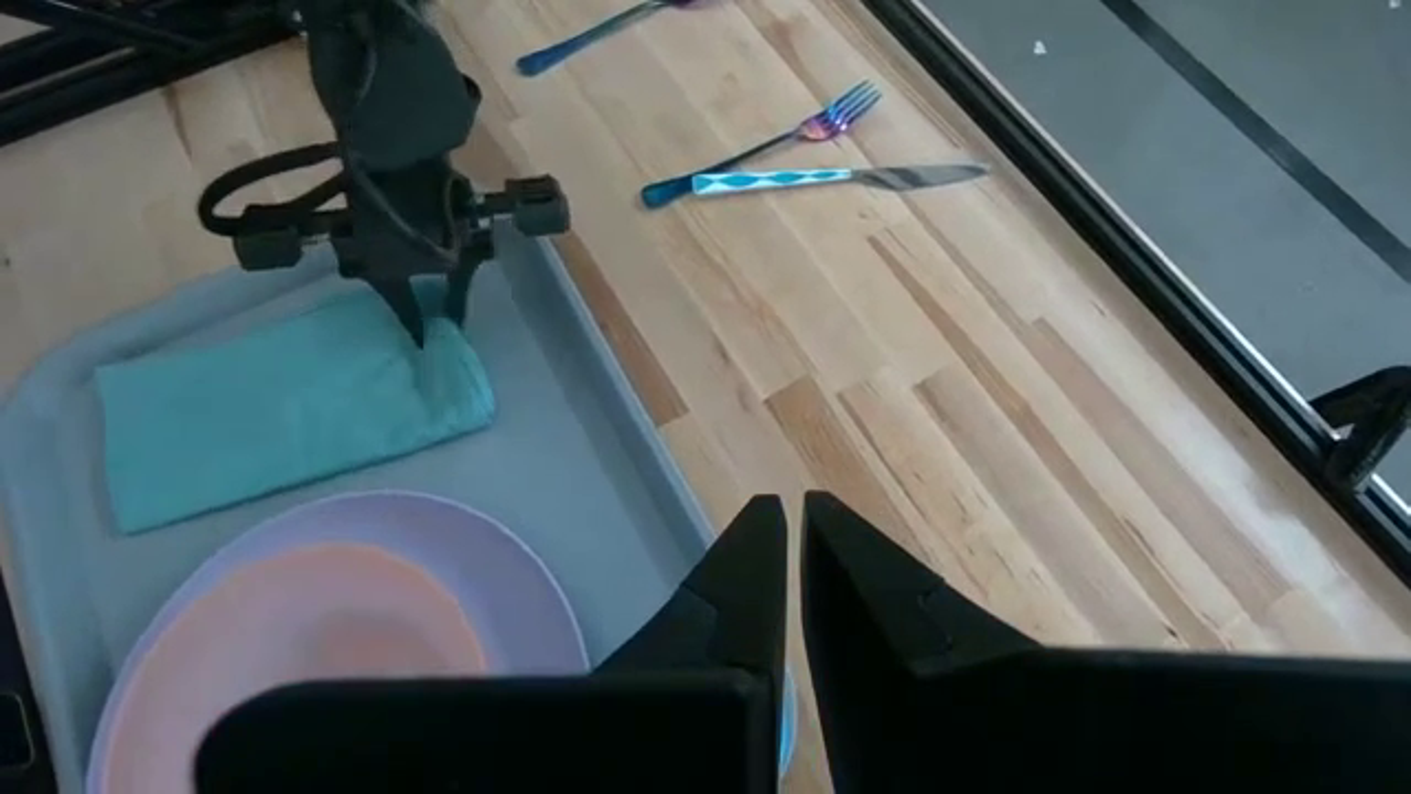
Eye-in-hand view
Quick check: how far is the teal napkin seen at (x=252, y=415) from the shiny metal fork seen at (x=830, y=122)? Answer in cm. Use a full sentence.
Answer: The teal napkin seen at (x=252, y=415) and the shiny metal fork seen at (x=830, y=122) sit about 46.6 centimetres from each other.
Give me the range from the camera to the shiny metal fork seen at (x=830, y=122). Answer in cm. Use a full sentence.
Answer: From the viewpoint of this photo, the shiny metal fork seen at (x=830, y=122) is 56.4 centimetres away.
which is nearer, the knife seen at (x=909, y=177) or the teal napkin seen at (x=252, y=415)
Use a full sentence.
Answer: Between the knife seen at (x=909, y=177) and the teal napkin seen at (x=252, y=415), the one more in the foreground is the teal napkin.
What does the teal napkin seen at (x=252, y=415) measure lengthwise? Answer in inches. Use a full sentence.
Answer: The actual length of the teal napkin seen at (x=252, y=415) is close to 9.2 inches.
